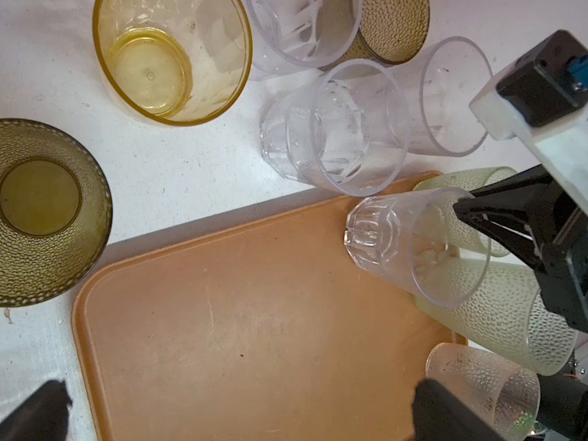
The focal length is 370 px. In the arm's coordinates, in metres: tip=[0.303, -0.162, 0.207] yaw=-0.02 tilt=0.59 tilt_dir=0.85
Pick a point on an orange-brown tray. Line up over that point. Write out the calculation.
Orange-brown tray: at (253, 354)
Going straight down, the gripper lands at: (130, 263)
Gap right in the picture ~ 0.102 m
Gap up in the picture ~ -0.083 m
Picture right, in the arm's axes = (cos(yaw), sin(yaw)) = (cos(-0.02), sin(-0.02)) = (1.000, -0.020)
Picture up, in the arm's axes = (-sin(yaw), cos(yaw)) = (0.020, 1.000)
Move = gap right * picture right + gap up * picture up = 0.102 * (1.000, -0.020) + (-0.083) * (0.020, 1.000) = (0.100, -0.085) m
Target = tip + move = (0.303, -0.162) + (0.100, -0.085) = (0.403, -0.247) m
Distance to move = sqrt(0.100**2 + (-0.085)**2) = 0.131 m
Lined up before moving (within 0.02 m)? 0.131 >= 0.02, so no
